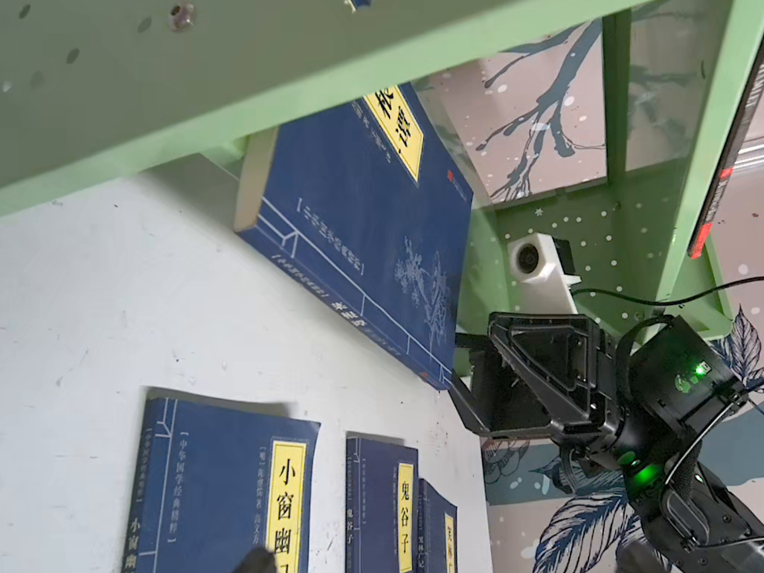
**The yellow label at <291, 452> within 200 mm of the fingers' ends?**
No.

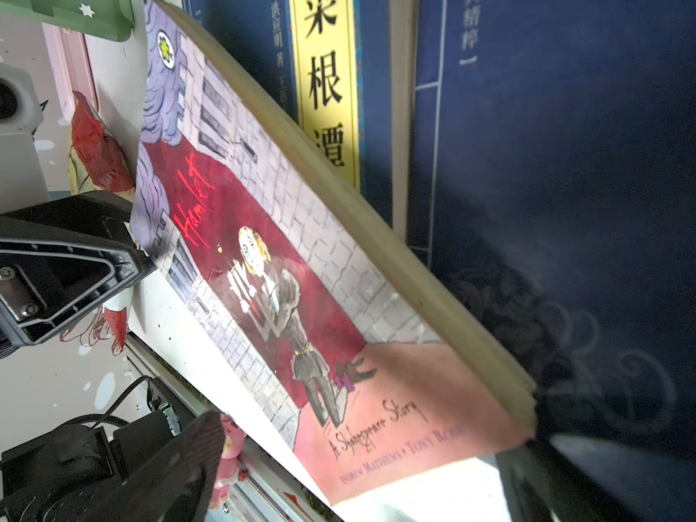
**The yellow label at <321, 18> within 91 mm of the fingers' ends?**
No.

